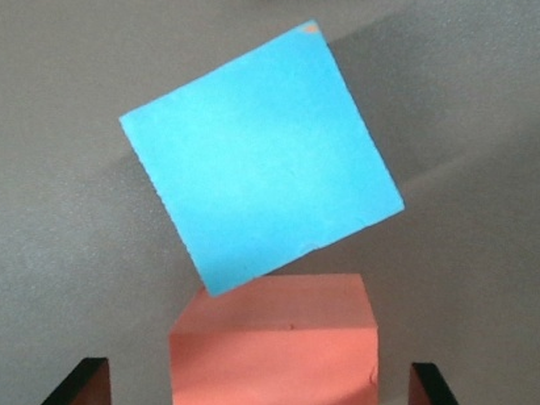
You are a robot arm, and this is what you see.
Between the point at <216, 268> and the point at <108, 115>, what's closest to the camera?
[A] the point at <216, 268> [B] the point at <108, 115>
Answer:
A
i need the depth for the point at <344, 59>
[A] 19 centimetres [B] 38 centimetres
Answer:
A
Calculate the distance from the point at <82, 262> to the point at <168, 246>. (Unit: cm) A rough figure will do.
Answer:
4 centimetres
